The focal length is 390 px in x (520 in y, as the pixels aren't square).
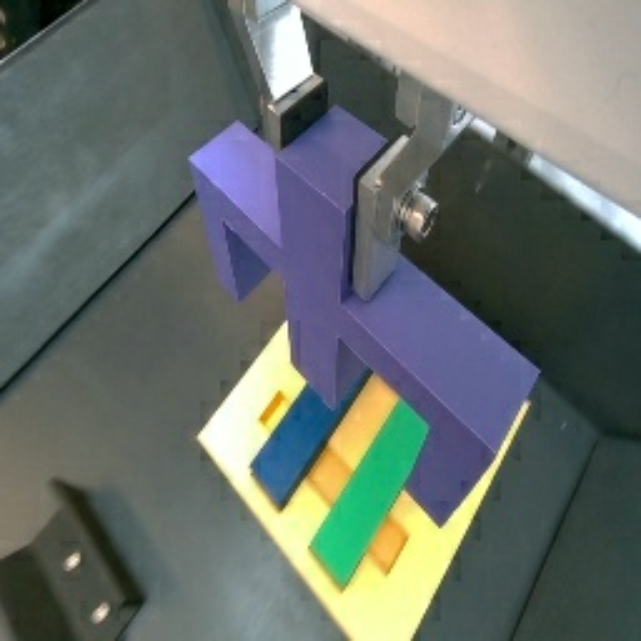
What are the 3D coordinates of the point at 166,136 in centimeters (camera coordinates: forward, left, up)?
(53.1, 20.1, 18.8)

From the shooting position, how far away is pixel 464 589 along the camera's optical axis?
14.69 inches

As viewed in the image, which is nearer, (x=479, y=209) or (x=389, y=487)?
(x=389, y=487)

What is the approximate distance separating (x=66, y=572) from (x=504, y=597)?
430 mm

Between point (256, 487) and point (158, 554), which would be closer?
point (256, 487)

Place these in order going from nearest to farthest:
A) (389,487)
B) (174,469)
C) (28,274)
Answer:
1. (389,487)
2. (174,469)
3. (28,274)

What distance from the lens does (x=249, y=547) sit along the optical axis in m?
0.394

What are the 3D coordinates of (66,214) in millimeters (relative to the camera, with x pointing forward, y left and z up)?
(479, 306, 98)

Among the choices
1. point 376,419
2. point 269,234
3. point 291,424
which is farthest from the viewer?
point 376,419

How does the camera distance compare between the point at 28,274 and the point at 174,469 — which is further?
the point at 28,274

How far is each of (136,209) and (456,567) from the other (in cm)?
49.6

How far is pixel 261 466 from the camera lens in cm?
34.1

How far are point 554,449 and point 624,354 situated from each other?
10.1 centimetres

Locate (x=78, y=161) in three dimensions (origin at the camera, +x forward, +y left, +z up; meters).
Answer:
(0.482, 0.292, 0.148)

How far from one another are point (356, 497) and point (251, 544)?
0.436ft

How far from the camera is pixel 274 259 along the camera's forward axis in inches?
6.62

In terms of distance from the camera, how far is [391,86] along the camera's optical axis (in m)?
0.399

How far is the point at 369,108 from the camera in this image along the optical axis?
436 millimetres

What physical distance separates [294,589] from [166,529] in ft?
0.460

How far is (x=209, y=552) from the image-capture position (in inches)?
15.51

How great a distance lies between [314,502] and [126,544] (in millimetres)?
205

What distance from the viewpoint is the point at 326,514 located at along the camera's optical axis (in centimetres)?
35.0

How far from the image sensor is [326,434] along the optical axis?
1.166 ft
